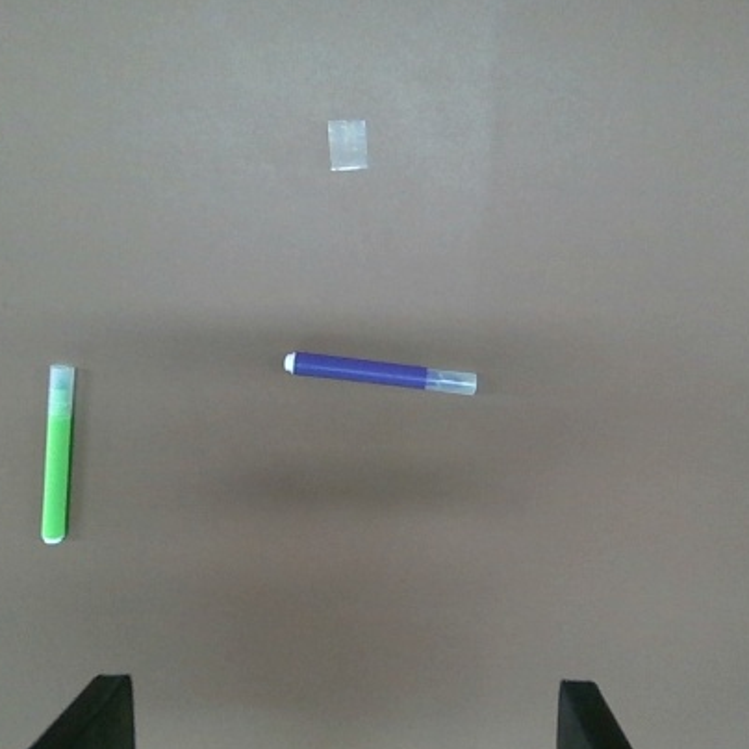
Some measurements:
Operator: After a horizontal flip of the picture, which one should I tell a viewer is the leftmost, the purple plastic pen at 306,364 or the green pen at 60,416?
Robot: the purple plastic pen
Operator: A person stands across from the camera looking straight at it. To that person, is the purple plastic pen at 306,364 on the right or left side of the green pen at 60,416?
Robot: left
